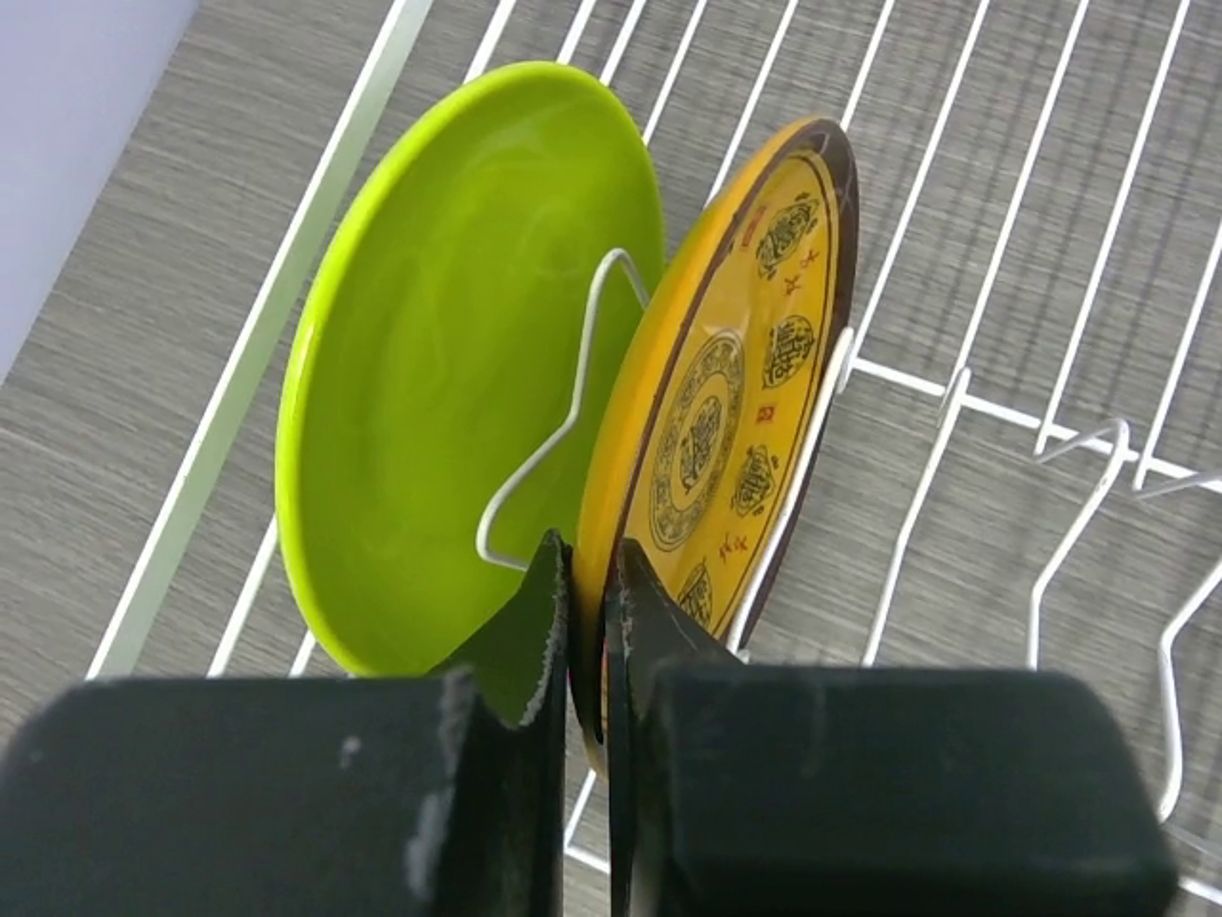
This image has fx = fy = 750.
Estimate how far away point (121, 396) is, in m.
0.279
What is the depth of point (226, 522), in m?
0.269
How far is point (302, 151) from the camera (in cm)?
28.6
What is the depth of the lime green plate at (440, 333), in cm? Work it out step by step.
Real size ~ 12.7 cm
Opposite edges: (321, 640), (580, 72)
Apparent size = sqrt((580 - 321)**2 + (640 - 72)**2) = 624 px
Distance from the camera = focal length * real size / apparent size = 750 * 12.7 / 624 = 15.3 cm
